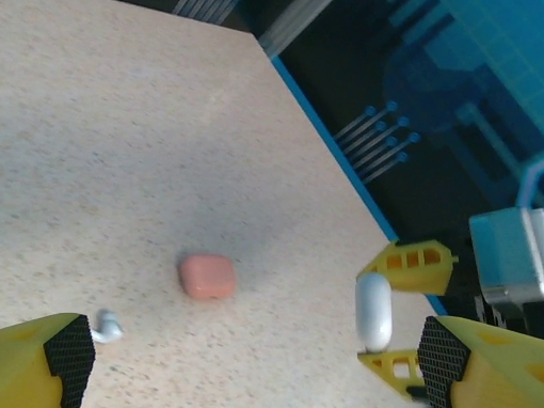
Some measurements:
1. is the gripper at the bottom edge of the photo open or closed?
it's open
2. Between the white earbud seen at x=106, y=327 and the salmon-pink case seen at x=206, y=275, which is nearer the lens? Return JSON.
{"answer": "white earbud"}
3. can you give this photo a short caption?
small items on a speckled tabletop
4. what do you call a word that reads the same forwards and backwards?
it's called a palindrome, like 'level' or 'kayak'.
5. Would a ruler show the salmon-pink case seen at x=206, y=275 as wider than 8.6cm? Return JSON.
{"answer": false}
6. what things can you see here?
there's a small pink rounded object, a small white earbud-like piece, a white rounded object between yellow gripper fingers, a pale speckled surface and a dark mat with blue and white patterns.
